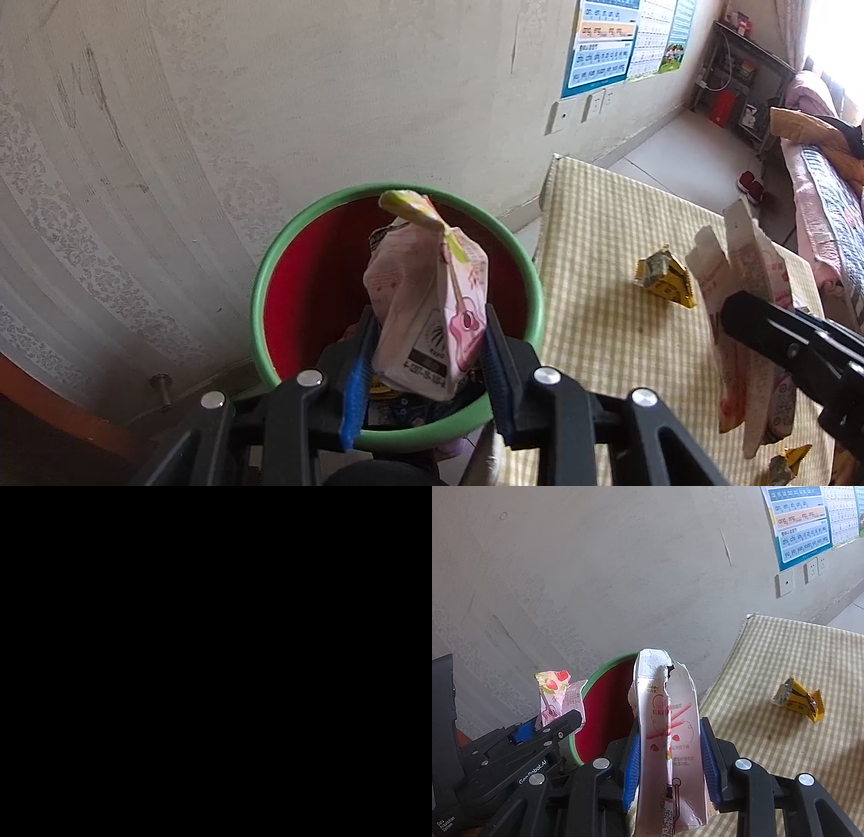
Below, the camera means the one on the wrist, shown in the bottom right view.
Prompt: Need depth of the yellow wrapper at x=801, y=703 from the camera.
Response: 209 millimetres or so.

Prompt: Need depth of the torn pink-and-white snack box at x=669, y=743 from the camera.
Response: 94 millimetres or so.

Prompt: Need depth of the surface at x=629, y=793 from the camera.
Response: 68 millimetres or so.

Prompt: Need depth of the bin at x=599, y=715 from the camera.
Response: 449 millimetres or so.

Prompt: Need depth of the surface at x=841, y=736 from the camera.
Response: 166 millimetres or so.

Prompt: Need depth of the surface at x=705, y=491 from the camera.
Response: 388 millimetres or so.

